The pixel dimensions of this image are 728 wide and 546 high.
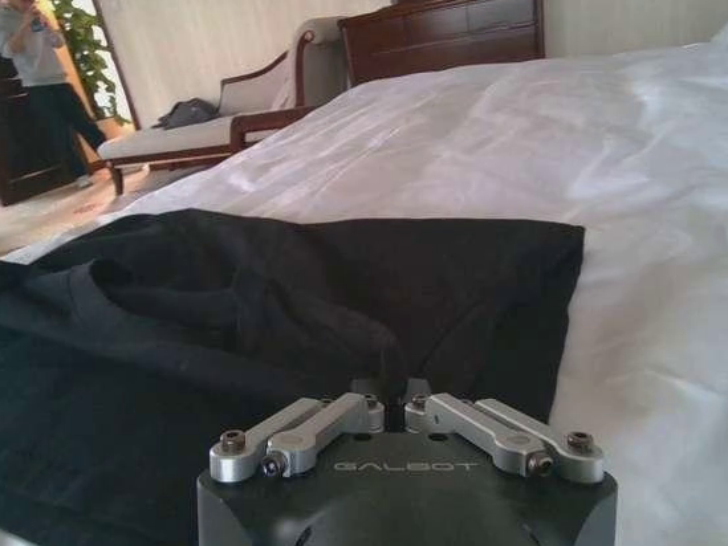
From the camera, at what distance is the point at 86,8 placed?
4.44 meters

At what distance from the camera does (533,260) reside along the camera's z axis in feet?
1.24

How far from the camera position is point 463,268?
38.7cm

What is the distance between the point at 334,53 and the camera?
3.25 metres

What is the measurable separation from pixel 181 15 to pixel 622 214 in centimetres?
417.1

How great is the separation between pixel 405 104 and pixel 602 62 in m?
0.50

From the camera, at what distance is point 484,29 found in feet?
9.38

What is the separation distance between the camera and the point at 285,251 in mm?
452

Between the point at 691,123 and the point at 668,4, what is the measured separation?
9.881 feet

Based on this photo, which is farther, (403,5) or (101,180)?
(101,180)

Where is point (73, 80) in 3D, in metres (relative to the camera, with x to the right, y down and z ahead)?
(-2.685, -1.787, 4.732)

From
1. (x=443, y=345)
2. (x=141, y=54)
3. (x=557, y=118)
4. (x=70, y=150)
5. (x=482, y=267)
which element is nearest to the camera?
(x=443, y=345)

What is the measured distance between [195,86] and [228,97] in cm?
36.8

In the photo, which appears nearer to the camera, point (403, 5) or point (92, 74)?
point (403, 5)

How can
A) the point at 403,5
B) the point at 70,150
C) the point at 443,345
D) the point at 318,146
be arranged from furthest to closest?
the point at 70,150, the point at 403,5, the point at 318,146, the point at 443,345

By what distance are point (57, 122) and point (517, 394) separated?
199.17 inches

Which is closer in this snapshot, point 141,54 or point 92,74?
point 141,54

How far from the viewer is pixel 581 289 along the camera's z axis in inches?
14.34

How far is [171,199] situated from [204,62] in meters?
3.66

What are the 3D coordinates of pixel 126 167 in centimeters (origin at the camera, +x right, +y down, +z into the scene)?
(-178.1, -79.2, 386.1)

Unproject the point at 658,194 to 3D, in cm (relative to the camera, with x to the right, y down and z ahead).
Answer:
(27.4, -7.4, 48.0)

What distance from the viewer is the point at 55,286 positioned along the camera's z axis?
0.40 meters

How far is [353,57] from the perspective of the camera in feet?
10.32
